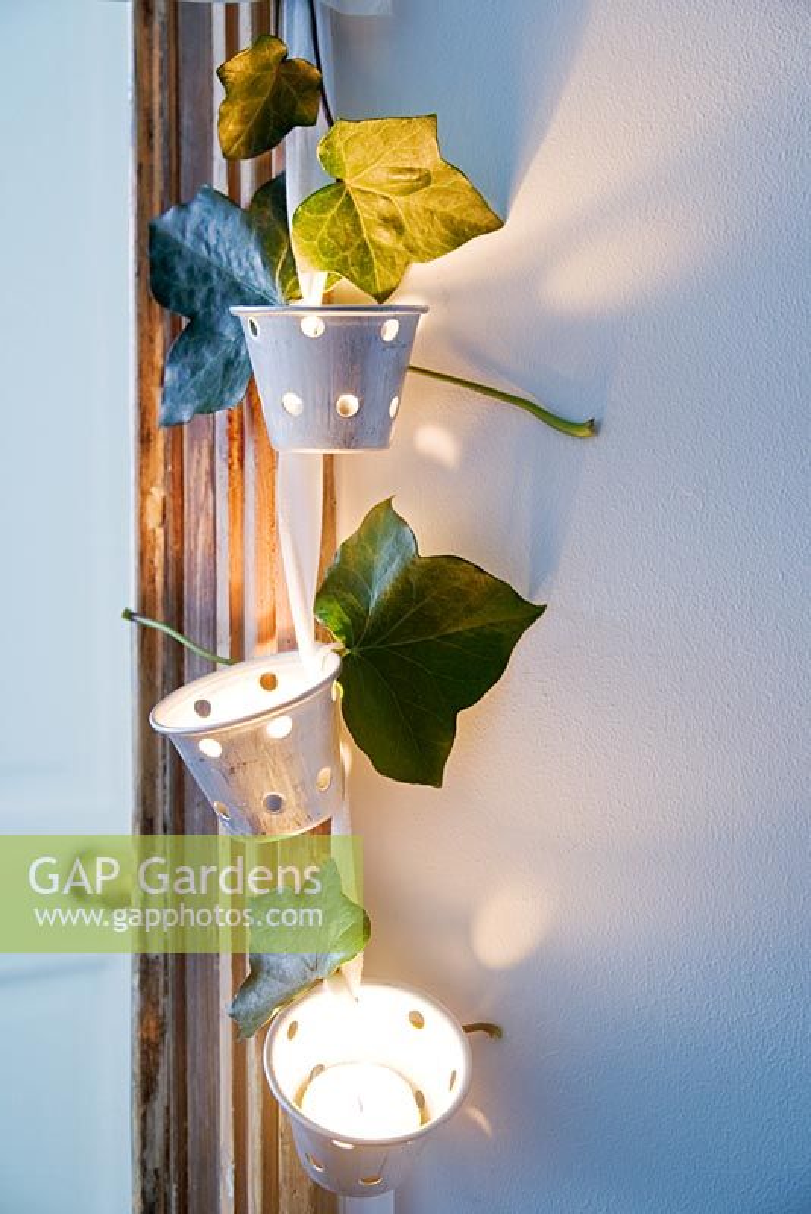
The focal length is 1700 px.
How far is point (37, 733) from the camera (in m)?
0.733
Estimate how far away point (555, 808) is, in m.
0.549
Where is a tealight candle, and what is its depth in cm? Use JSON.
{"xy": [362, 1102], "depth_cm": 56.7}
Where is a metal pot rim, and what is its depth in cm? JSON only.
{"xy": [351, 1137], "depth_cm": 52.0}
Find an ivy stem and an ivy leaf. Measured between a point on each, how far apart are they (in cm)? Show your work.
Ivy stem: at (515, 401), depth ≈ 53.2 cm
Ivy leaf: at (413, 644), depth ≈ 54.0 cm
Gap in the image plane ≈ 8.3 cm
Depth gap = 54.0 - 53.2 = 0.8 cm
Straight-line distance = sqrt(gap in the image plane^2 + depth gap^2) = sqrt(8.3^2 + 0.8^2) = 8.3 cm
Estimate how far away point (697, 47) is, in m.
0.493
